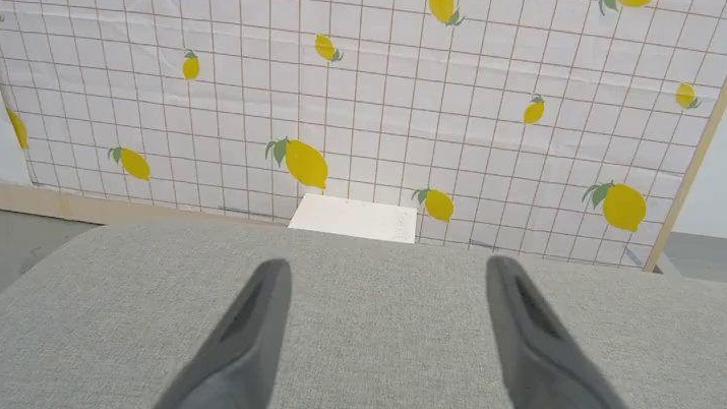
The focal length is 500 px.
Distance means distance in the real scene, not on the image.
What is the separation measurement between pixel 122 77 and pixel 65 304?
678mm

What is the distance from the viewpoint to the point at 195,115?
36.60 inches

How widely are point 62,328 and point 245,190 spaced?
0.68m

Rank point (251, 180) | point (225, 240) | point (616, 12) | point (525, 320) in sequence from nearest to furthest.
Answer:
point (525, 320) < point (225, 240) < point (616, 12) < point (251, 180)

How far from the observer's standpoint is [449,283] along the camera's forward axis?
388 millimetres

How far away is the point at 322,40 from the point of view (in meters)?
0.84

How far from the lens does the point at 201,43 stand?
2.838 ft

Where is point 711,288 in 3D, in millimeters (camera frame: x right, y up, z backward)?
(304, -73, -421)

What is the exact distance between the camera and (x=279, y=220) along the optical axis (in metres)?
1.01

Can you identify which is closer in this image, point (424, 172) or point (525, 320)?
point (525, 320)

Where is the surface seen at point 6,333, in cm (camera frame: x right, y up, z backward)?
(-23.5, -8.4, -31.8)

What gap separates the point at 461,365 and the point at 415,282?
9.3 cm

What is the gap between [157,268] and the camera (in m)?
0.39

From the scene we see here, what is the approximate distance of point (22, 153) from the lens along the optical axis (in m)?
1.01

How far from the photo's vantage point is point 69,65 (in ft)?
2.99

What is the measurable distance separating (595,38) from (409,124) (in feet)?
1.06

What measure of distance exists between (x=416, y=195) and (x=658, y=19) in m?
0.48

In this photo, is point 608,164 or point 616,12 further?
point 608,164

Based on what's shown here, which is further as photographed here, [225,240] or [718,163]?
[718,163]

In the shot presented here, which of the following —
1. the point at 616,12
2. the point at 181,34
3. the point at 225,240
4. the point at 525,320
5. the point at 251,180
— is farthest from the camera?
the point at 251,180

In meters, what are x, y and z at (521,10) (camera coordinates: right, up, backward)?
(0.245, 0.302, -0.787)

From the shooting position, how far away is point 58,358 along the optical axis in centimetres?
29.6

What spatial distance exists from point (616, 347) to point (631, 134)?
0.63 metres
